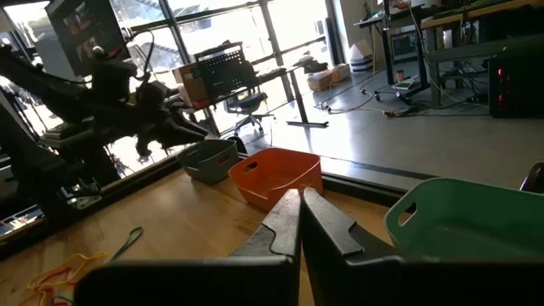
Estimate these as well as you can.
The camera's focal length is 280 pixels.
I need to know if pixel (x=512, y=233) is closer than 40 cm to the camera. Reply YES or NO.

YES

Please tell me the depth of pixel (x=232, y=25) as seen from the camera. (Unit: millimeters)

4038 mm

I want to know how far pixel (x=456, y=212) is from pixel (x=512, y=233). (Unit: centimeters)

4.6 cm

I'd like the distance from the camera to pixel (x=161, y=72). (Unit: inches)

134.5 in

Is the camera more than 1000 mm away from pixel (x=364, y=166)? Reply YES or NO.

YES

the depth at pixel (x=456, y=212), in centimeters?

28.4 cm

